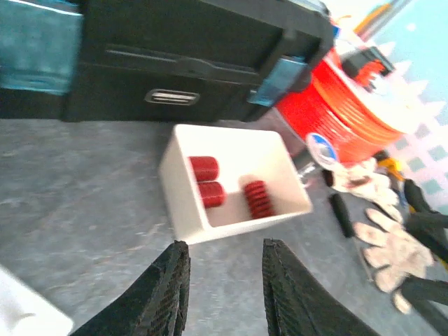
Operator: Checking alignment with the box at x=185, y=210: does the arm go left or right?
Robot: left
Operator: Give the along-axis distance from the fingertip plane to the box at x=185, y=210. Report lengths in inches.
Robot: 5.8
